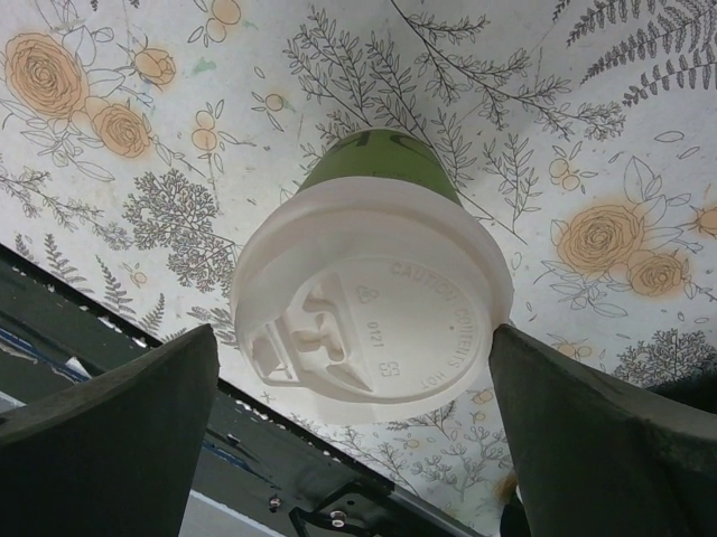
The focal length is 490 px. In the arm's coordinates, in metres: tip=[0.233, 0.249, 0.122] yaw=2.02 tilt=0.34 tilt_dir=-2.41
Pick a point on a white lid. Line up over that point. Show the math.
White lid: pixel (372, 285)
Where the gripper would land: (352, 333)
Gap right in the picture ≈ 0.006 m
Gap up in the picture ≈ 0.021 m
Picture right, in the arm's axes = (cos(yaw), sin(yaw)) = (cos(2.02), sin(2.02)) = (-0.434, 0.901)
Picture up, in the arm's axes = (-sin(yaw), cos(yaw)) = (-0.901, -0.434)
Move = gap right × picture right + gap up × picture up = 0.006 × (-0.434, 0.901) + 0.021 × (-0.901, -0.434) = (-0.022, -0.004) m
New position = tip + move = (0.233, 0.249) + (-0.022, -0.004) = (0.211, 0.245) m
Length of the move = √((-0.022)² + (-0.004)²) = 0.022 m
Lined up to begin with (within 0.02 m)? 0.022 ≥ 0.02, so no
